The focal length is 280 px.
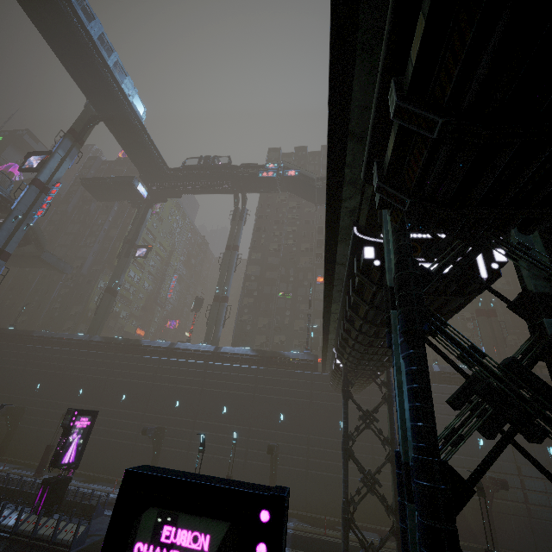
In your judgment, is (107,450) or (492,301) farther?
(492,301)

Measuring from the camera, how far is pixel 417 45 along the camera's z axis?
10.2ft

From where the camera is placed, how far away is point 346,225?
8.00 m

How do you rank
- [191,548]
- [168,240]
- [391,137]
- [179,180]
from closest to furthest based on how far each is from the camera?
[191,548], [391,137], [179,180], [168,240]

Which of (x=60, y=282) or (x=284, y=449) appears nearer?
(x=284, y=449)

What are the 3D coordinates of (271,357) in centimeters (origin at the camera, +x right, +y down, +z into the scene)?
(-55, 939, 3180)

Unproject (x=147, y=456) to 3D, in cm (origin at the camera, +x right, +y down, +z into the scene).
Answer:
(-1318, 1860, 2841)

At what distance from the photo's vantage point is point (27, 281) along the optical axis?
5559 centimetres

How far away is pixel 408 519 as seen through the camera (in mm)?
3936

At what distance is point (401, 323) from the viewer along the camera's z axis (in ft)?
14.8

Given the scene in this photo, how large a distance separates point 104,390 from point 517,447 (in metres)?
38.3

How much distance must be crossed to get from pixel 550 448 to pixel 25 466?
162 feet

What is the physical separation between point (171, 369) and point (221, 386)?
21.4 feet

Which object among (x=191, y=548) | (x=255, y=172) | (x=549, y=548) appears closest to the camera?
(x=191, y=548)

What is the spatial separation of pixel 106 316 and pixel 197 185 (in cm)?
2549

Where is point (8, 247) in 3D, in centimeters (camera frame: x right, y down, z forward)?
(-2802, -302, 2888)

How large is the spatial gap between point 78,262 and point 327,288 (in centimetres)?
6037

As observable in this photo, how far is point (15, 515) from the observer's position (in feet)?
50.3

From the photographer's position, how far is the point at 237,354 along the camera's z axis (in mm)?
32500

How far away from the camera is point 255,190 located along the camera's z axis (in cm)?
4728

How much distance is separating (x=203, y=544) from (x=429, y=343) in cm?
471

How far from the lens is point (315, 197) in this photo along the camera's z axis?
139ft

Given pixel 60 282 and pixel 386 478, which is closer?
pixel 386 478
